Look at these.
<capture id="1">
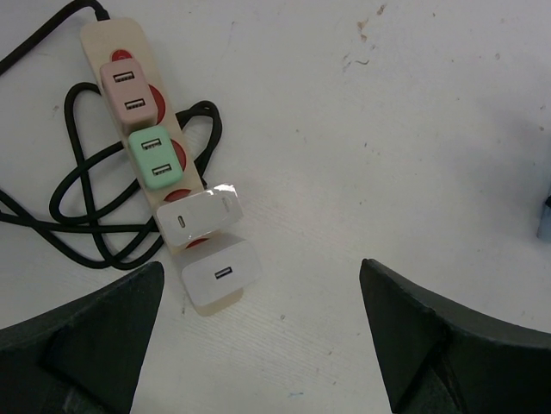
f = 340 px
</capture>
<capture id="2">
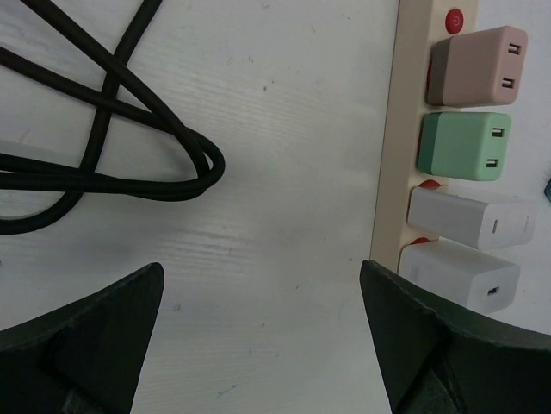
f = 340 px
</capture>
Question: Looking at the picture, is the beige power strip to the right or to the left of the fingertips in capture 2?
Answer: right

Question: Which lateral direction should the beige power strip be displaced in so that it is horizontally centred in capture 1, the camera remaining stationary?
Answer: right

